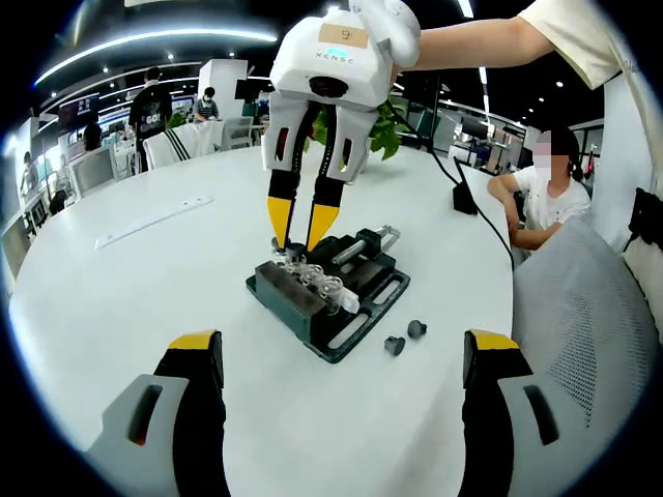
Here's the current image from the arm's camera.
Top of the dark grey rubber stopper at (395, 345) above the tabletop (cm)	1.5
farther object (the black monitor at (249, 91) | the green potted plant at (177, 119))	black monitor
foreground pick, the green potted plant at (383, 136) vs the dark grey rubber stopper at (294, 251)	dark grey rubber stopper
